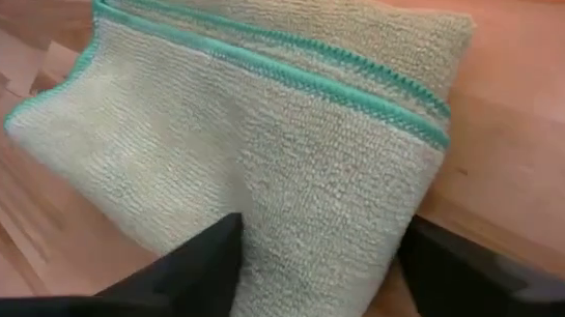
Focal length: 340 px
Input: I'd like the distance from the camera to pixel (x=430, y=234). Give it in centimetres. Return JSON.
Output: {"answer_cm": 8.5}
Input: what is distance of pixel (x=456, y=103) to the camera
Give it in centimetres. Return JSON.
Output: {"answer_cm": 10.9}
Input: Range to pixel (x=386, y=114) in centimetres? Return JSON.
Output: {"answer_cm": 9.8}
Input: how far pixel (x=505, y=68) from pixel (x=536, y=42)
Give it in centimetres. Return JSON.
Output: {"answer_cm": 1.1}
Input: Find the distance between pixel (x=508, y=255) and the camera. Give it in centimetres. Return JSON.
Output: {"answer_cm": 9.3}
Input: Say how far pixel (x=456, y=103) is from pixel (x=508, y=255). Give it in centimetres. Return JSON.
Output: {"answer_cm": 4.9}
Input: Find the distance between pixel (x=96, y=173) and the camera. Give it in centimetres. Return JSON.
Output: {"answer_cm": 14.9}
